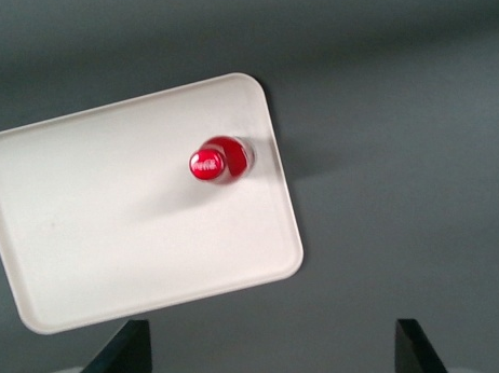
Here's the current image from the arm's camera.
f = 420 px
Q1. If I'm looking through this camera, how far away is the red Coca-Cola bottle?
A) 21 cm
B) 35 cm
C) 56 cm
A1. B

